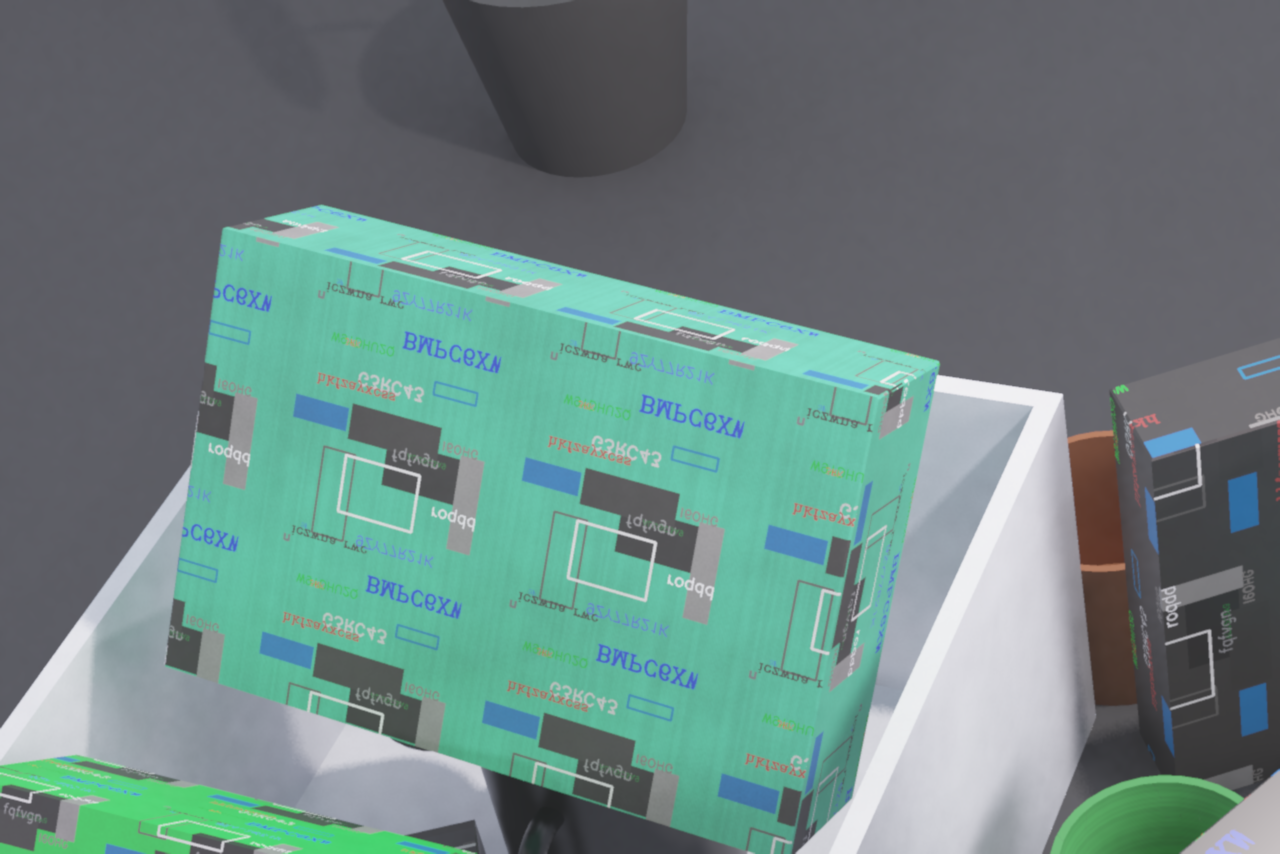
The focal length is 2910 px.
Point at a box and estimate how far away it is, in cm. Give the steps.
Location: (547, 521)
Endpoints: (194, 442), (888, 618)
Size in pixels = sqrt((888 - 194)^2 + (618 - 442)^2) = 716 px
Actual size: about 23.5 cm
Depth = focal length * actual size / size in pixels = 2910 * 23.5 / 716 = 95.5 cm
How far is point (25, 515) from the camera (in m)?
1.326
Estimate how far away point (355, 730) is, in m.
1.188
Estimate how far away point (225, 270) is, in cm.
94.4
